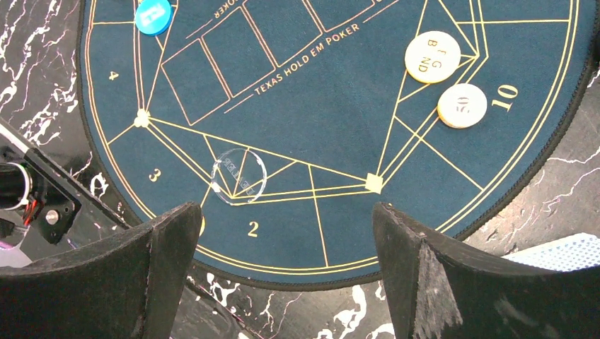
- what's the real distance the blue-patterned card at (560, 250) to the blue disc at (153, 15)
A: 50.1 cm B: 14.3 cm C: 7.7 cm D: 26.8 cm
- A: 50.1 cm
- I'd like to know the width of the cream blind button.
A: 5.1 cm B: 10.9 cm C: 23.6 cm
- A: 5.1 cm
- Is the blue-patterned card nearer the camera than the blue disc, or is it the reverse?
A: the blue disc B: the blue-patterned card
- B: the blue-patterned card
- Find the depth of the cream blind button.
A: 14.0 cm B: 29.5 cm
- B: 29.5 cm
